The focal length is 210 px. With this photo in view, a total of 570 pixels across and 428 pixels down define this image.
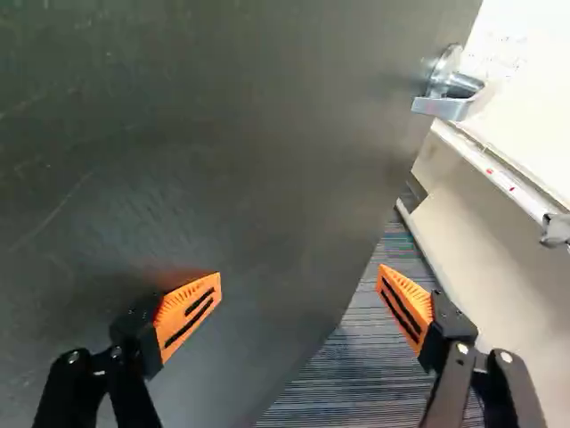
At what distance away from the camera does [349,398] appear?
82.6 centimetres

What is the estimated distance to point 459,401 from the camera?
80 millimetres

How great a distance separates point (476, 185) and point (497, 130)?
34.0 centimetres

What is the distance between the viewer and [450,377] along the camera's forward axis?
0.089 metres

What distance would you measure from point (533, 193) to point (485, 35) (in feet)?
2.175

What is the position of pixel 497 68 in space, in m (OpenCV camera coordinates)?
(0.762, -0.576, 0.759)

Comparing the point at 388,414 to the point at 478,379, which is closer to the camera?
the point at 478,379

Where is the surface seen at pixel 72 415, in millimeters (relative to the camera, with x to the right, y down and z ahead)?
(-83, 73, 74)

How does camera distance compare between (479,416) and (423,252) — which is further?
(423,252)

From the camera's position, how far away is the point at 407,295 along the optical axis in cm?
13.5

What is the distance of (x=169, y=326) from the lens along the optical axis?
0.399 feet

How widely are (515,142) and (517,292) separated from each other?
568mm

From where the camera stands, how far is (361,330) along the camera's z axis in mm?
1001

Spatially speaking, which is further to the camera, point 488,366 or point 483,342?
point 483,342

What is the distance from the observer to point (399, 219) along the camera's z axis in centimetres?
152.8

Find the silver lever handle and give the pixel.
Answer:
(445, 95)

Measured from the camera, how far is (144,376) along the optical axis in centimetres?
9.1

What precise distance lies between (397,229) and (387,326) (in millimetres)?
696
